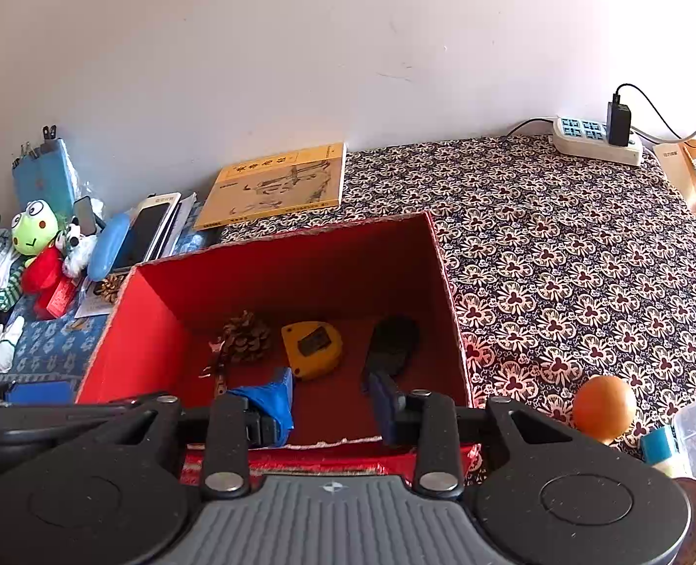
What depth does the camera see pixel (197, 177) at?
68.9 centimetres
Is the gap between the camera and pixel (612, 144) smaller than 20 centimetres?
no
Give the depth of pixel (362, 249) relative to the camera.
30.9 centimetres
